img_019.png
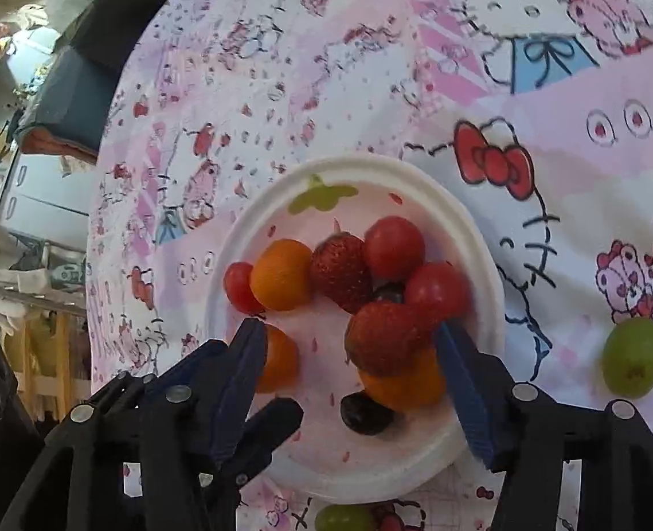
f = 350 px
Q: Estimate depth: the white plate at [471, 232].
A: 5.7in
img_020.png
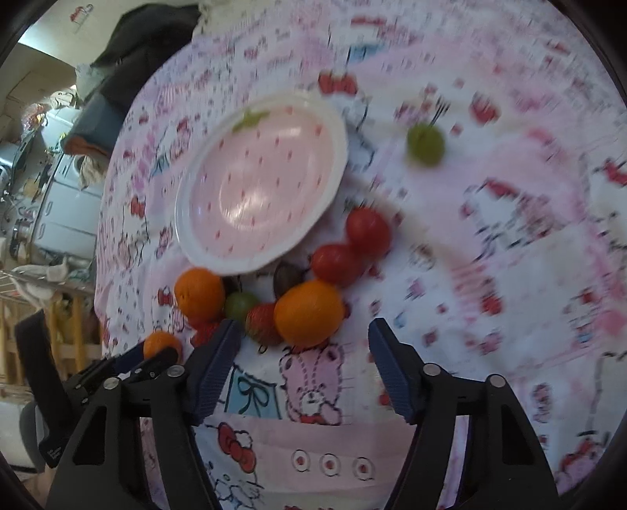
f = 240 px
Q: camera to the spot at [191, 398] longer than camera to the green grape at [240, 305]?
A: no
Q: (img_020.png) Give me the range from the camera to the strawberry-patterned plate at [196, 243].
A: 8.9in
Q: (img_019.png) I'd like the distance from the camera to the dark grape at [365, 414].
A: 6.7in
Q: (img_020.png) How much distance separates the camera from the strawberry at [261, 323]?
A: 6.2in
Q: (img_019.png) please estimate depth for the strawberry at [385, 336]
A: 5.4in
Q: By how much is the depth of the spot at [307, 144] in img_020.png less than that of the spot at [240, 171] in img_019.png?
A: 2.1in
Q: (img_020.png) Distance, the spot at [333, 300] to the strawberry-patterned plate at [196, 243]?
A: 6.2in
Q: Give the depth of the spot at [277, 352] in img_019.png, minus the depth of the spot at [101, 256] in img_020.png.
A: -5.4in
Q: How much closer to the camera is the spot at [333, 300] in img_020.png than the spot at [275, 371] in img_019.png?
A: 2.4in
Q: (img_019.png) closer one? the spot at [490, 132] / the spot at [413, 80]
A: the spot at [490, 132]
